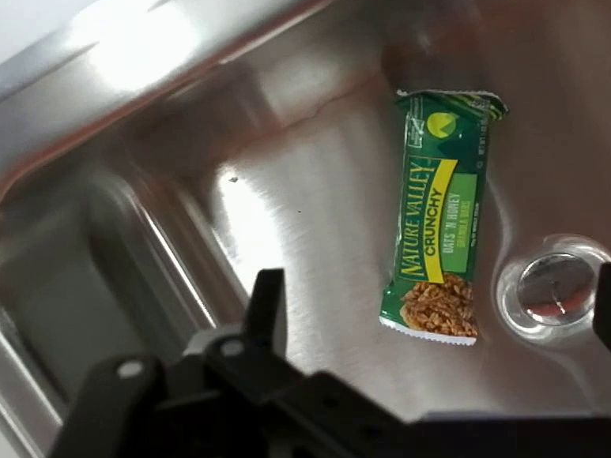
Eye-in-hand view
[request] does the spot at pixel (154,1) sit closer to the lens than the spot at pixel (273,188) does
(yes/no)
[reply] Yes
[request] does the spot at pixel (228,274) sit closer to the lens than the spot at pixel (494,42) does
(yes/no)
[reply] No
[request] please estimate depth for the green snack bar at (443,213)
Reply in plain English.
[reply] From where the picture was taken, the green snack bar at (443,213) is about 11.3 in away.
